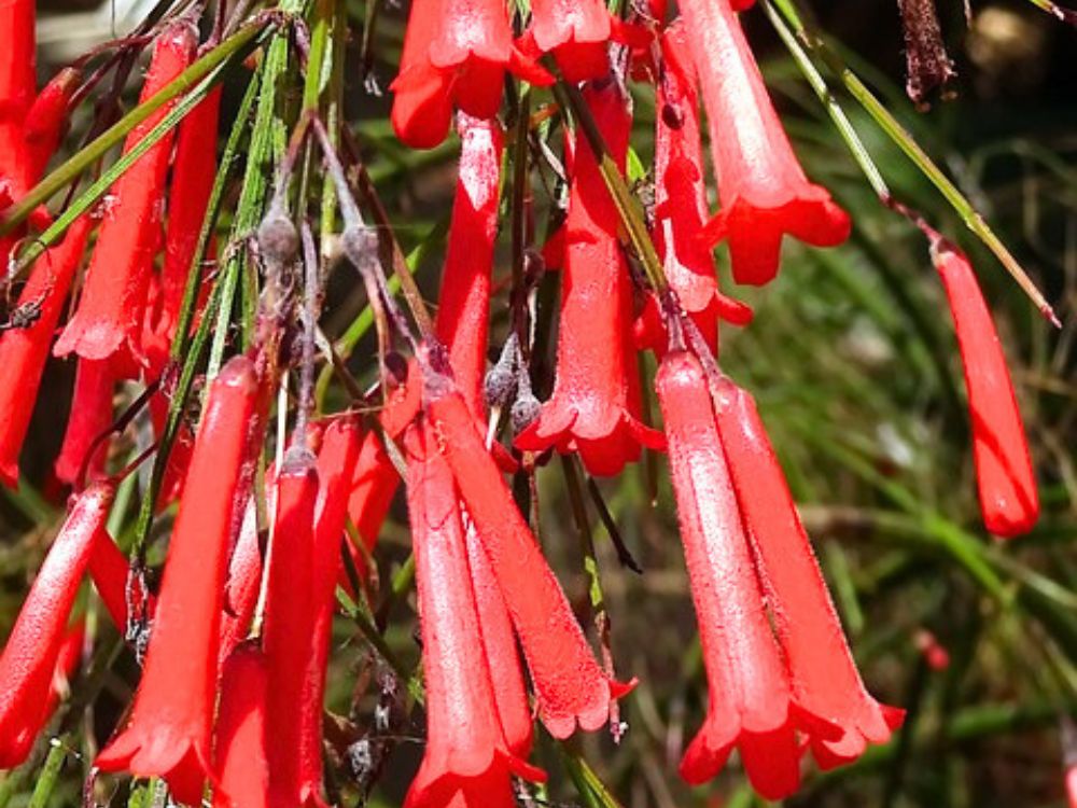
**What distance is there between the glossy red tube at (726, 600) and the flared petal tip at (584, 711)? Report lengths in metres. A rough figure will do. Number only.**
0.01

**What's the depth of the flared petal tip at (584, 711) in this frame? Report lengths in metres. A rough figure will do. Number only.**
0.16

